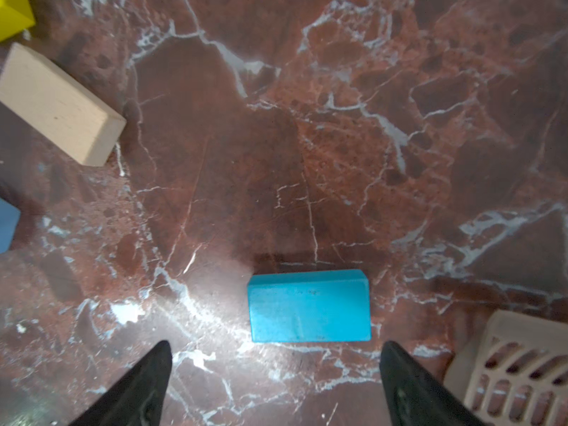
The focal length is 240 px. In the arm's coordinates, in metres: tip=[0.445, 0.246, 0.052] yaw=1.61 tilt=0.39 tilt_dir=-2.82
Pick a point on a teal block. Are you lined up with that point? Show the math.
Teal block: at (308, 306)
Where the gripper would land: (282, 314)
Offset right in the picture ~ 0.012 m
Offset up in the picture ~ 0.005 m
Picture right, in the arm's axes = (cos(yaw), sin(yaw)) = (cos(1.61), sin(1.61)) = (-0.039, 0.999)
Picture up, in the arm's axes = (-sin(yaw), cos(yaw)) = (-0.999, -0.039)
Move = offset right * picture right + offset up * picture up = 0.012 * (-0.039, 0.999) + 0.005 * (-0.999, -0.039) = (-0.005, 0.012) m
Target = tip + move = (0.445, 0.246) + (-0.005, 0.012) = (0.440, 0.258) m
Length of the move = sqrt((-0.005)**2 + 0.012**2) = 0.013 m
Lined up (within 0.02 m)? 0.013 < 0.02, so yes
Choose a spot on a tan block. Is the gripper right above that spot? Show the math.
Tan block: at (55, 105)
Where the gripper would land: (282, 314)
Offset right in the picture ~ -0.117 m
Offset up in the picture ~ 0.098 m
Picture right, in the arm's axes = (cos(yaw), sin(yaw)) = (cos(1.61), sin(1.61)) = (-0.039, 0.999)
Picture up, in the arm's axes = (-sin(yaw), cos(yaw)) = (-0.999, -0.039)
Move = offset right * picture right + offset up * picture up = -0.117 * (-0.039, 0.999) + 0.098 * (-0.999, -0.039) = (-0.093, -0.121) m
Target = tip + move = (0.445, 0.246) + (-0.093, -0.121) = (0.352, 0.125) m
Length of the move = sqrt((-0.093)**2 + (-0.121)**2) = 0.153 m
Lined up (within 0.02 m)? 0.153 >= 0.02, so no
